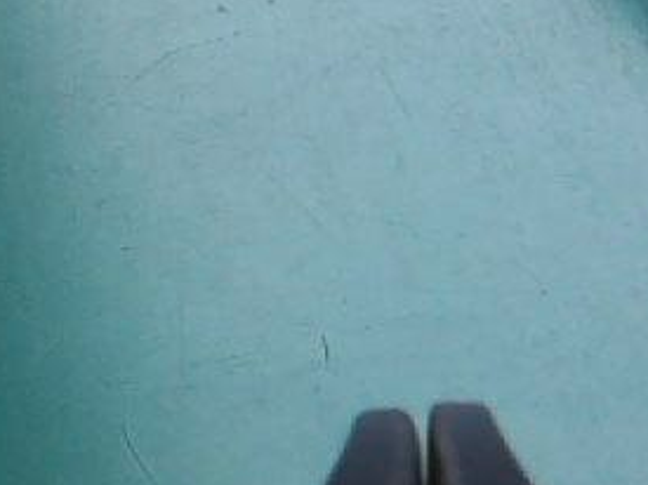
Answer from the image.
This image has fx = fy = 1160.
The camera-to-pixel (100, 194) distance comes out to 341 mm.
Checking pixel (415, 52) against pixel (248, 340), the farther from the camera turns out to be pixel (415, 52).
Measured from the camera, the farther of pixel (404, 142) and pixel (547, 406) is pixel (404, 142).
